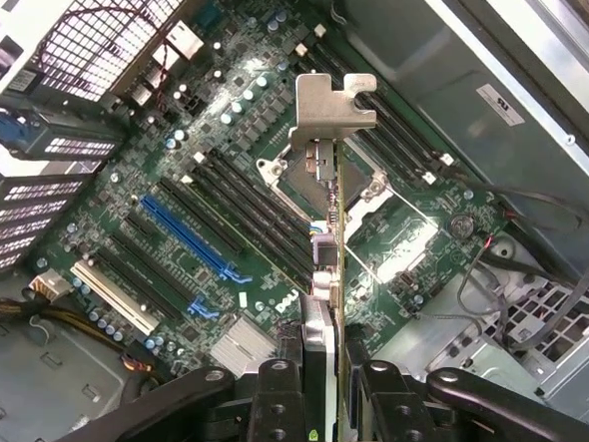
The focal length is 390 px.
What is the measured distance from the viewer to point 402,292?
34.5 centimetres

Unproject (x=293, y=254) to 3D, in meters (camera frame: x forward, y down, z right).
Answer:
(0.337, 0.029, -0.001)

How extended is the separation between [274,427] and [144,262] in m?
0.29

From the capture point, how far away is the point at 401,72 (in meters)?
0.29

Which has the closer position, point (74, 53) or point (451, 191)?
point (74, 53)

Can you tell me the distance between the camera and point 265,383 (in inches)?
3.89

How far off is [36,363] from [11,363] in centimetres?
1.7

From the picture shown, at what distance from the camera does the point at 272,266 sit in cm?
34.3

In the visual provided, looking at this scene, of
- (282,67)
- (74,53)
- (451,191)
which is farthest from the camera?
(451,191)

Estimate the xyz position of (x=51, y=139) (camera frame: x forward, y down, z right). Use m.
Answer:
(0.231, -0.048, -0.143)

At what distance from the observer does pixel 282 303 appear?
0.35 meters

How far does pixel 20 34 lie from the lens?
0.17 meters

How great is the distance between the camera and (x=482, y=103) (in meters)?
0.23

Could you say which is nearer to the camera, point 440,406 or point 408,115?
point 440,406

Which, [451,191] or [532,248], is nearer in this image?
[451,191]

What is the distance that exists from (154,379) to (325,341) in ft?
0.79

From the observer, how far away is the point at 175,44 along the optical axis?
11.35 inches

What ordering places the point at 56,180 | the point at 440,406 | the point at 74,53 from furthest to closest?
the point at 56,180 → the point at 74,53 → the point at 440,406

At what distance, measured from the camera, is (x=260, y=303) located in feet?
1.13

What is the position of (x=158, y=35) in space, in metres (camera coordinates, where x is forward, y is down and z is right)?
(0.282, -0.134, -0.098)

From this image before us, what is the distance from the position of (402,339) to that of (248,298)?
150 millimetres

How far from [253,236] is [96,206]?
0.14 m

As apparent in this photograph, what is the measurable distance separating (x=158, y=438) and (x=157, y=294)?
0.27 metres
